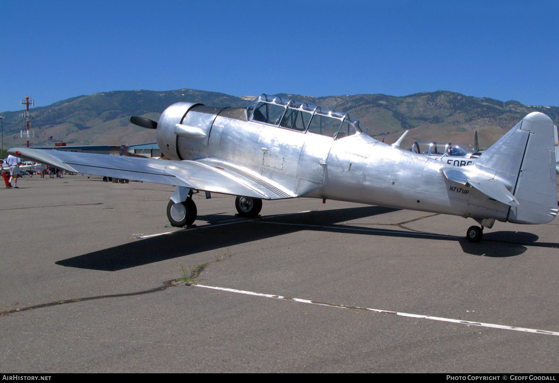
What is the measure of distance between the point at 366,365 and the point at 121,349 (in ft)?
6.64

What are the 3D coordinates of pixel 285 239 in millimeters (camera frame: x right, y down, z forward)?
(122, 1018, 8344)

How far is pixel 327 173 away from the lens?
9195 mm

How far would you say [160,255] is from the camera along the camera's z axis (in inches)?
270

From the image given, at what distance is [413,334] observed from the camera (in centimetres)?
370

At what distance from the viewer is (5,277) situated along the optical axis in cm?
541

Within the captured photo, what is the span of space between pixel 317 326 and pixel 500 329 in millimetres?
1764

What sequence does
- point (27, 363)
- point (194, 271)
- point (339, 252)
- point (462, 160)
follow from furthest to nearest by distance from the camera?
point (462, 160) > point (339, 252) > point (194, 271) > point (27, 363)

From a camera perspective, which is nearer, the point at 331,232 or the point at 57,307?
the point at 57,307

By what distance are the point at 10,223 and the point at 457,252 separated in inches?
403

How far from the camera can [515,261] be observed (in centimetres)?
660

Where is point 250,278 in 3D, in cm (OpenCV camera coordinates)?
(-40, 121, 552)

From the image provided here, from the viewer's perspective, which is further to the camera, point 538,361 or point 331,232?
point 331,232

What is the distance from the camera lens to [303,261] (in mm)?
6516

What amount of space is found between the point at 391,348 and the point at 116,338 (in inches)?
95.1

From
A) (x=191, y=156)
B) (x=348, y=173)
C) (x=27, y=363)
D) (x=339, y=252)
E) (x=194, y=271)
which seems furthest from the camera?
(x=191, y=156)

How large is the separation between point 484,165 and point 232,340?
638cm

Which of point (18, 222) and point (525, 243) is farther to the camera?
point (18, 222)

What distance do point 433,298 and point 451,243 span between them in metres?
3.60

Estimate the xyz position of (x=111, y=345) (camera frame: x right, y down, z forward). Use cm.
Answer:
(-144, 132, 338)

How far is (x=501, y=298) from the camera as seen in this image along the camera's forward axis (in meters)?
4.80

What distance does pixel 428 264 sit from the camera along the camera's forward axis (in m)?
6.38

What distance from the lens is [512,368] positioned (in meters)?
3.05
